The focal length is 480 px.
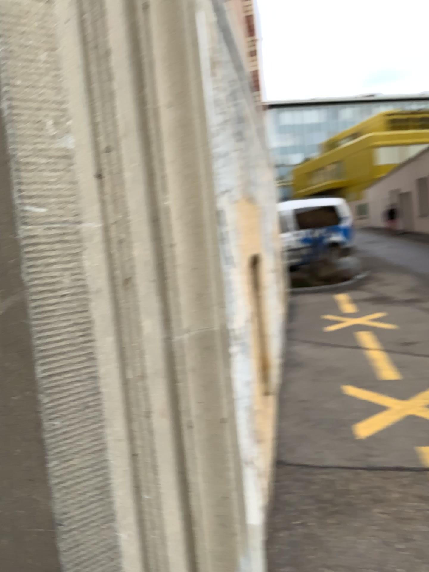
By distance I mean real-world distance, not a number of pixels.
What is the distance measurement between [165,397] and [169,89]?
0.32 meters

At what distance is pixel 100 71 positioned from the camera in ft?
1.37

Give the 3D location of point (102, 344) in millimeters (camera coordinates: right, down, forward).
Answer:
(-90, 52, 388)

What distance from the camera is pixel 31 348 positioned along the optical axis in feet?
1.15

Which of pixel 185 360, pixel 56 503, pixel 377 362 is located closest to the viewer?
pixel 56 503

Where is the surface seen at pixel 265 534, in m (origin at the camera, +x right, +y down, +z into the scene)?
(0.24, 1.15, 2.16)

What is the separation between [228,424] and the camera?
542mm

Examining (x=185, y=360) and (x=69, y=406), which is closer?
(x=69, y=406)

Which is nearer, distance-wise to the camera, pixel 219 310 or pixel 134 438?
pixel 134 438

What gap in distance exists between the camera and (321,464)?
9.09 ft

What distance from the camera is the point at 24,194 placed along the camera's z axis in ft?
1.13

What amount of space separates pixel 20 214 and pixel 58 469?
191mm

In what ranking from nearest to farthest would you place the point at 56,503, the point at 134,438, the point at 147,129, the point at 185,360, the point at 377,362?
1. the point at 56,503
2. the point at 134,438
3. the point at 147,129
4. the point at 185,360
5. the point at 377,362

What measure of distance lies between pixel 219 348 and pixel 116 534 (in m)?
0.22

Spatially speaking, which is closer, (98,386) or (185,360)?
(98,386)

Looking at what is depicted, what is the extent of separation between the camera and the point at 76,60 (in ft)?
1.27

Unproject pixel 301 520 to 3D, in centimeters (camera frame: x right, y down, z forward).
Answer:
(42, 114, 227)

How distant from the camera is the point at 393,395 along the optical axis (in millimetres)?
3699

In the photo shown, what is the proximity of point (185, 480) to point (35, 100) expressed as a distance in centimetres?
39

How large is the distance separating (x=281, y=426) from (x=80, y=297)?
313 cm

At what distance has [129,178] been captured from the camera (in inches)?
17.2

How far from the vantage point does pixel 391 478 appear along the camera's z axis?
258cm

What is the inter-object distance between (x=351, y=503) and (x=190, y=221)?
231 centimetres
